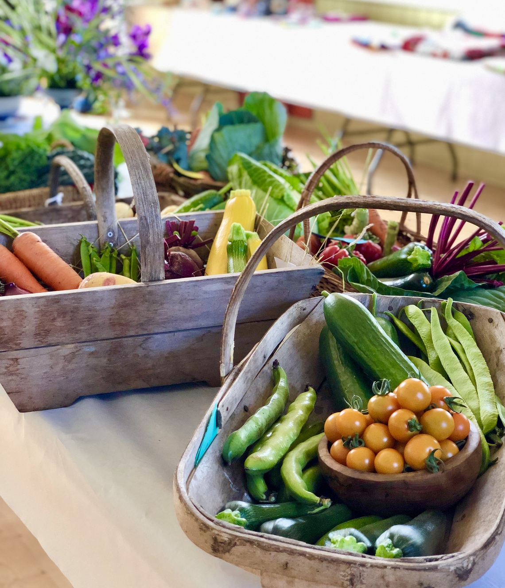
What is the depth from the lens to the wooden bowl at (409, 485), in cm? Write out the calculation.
Opposite edges: (320, 467), (481, 459)
Physical size across the view: about 17.3 cm
Size in pixels = sqrt((481 - 320)^2 + (467 - 459)^2) = 161 px
Focal length: about 590 px
Depth = focal length * physical size / size in pixels = 590 * 17.3 / 161 = 63.4 cm
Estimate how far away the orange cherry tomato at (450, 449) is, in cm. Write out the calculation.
Opposite edges: (440, 458), (457, 447)
Physical size across the view: about 2.2 cm
Size in pixels = sqrt((457 - 440)^2 + (458 - 447)^2) = 20 px
Depth = focal length * physical size / size in pixels = 590 * 2.2 / 20 = 64.9 cm
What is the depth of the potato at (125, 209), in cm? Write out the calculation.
Opposite edges: (115, 211), (133, 211)
Physical size across the view: about 4.4 cm
Size in pixels = 133 - 115 = 18 px
Depth = focal length * physical size / size in pixels = 590 * 4.4 / 18 = 144.2 cm
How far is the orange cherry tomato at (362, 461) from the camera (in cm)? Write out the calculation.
Opposite edges: (346, 458), (375, 458)
Physical size across the view: about 3.1 cm
Size in pixels = 375 - 346 = 29 px
Depth = focal length * physical size / size in pixels = 590 * 3.1 / 29 = 63.1 cm
